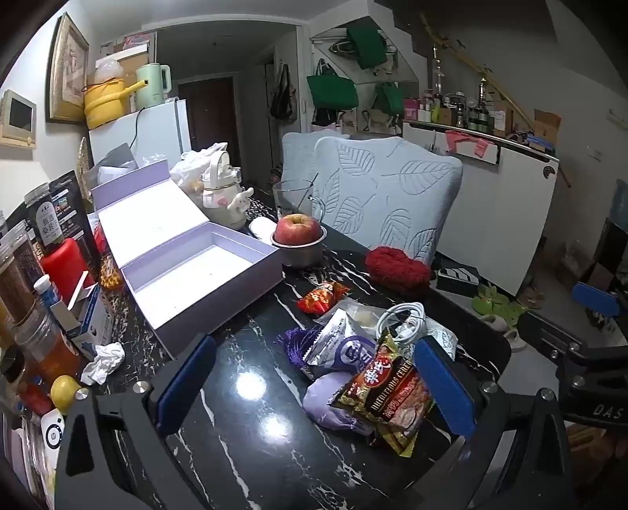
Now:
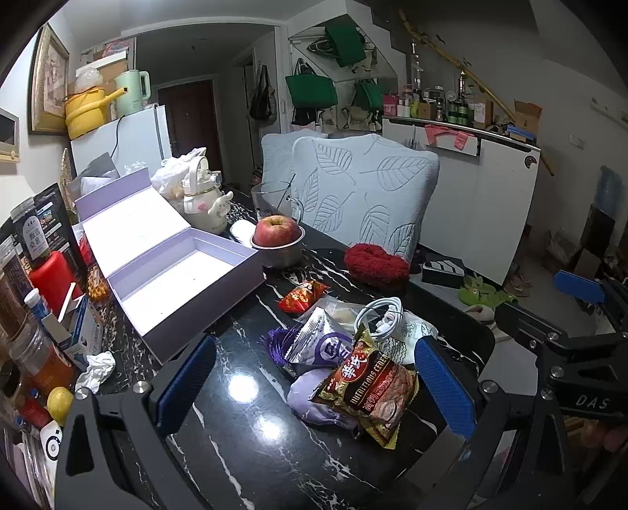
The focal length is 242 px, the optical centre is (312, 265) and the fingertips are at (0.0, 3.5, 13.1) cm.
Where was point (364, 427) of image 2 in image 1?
[381, 434]
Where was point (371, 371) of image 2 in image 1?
[393, 377]
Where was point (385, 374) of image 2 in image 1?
[408, 380]
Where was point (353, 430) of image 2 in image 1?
[369, 437]
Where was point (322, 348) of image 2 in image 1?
[343, 351]
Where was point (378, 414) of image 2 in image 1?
[398, 422]
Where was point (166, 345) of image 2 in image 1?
[179, 339]
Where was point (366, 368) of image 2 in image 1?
[389, 374]
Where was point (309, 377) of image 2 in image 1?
[327, 380]
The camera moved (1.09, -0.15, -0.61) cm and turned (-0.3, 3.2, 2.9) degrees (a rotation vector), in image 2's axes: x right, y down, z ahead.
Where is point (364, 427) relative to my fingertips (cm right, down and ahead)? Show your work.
Match in image 1: (381, 434)
Lens distortion: too large to triangulate
Depth by eye ~ 16.8 cm
Right of the camera ~ 4.4 cm
Down from the camera ~ 13.8 cm
From the fingertips = (right, down, depth) - fingertips = (4.4, 13.8, 16.8) - (0.0, 3.5, 13.1) = (4.4, 10.3, 3.7) cm
Would the fingertips close on that exact spot? no
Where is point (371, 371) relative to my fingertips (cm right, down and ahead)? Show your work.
Match in image 1: (393, 377)
Lens distortion: too large to triangulate
Depth by eye ~ 17.0 cm
Right of the camera ~ 4.5 cm
Down from the camera ~ 8.2 cm
From the fingertips = (right, down, depth) - fingertips = (4.5, 8.2, 17.0) - (0.0, 3.5, 13.1) = (4.5, 4.7, 3.9) cm
Would the fingertips close on that exact spot? no
